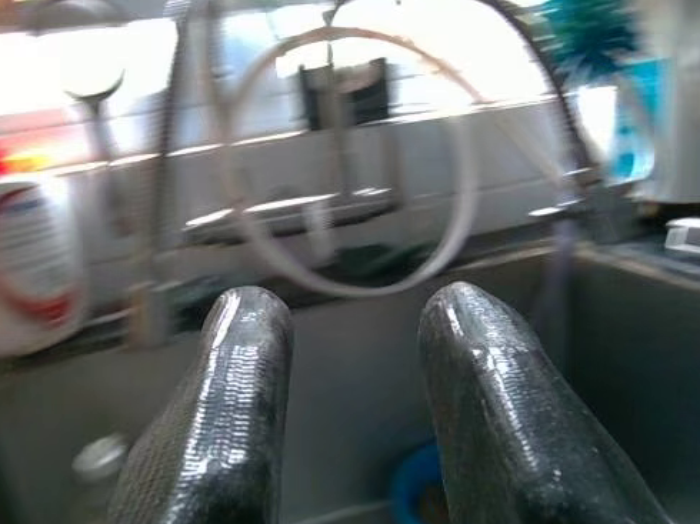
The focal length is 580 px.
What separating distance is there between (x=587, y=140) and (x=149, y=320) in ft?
0.941

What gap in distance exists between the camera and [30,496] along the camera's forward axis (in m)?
0.413

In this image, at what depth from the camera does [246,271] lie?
0.476 metres

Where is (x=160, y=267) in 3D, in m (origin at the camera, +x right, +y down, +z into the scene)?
(-0.102, 0.003, 0.298)

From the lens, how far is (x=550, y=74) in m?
0.367

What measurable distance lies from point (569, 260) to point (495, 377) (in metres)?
0.488

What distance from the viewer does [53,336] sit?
0.416m

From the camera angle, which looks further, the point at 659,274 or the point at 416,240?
the point at 416,240

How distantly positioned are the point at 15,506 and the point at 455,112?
49.7cm

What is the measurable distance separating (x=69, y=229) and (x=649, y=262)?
46.1 centimetres

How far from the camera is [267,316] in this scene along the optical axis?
0.089m

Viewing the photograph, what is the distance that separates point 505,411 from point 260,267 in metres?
0.419

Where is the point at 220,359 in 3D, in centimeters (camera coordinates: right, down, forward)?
(-1.7, 1.3, 7.2)

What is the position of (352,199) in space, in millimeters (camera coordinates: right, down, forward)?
(1, -53, 486)

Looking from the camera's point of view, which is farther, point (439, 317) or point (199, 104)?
point (199, 104)

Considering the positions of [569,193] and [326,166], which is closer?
[569,193]

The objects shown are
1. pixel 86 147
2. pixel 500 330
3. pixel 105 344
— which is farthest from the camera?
pixel 86 147

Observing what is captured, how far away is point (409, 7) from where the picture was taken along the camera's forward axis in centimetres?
46.2

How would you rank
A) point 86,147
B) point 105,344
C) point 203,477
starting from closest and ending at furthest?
point 203,477
point 105,344
point 86,147

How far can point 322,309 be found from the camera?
18.69 inches

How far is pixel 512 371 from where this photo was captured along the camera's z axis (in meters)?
0.071

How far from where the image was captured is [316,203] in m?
0.460

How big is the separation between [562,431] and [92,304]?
1.570 feet
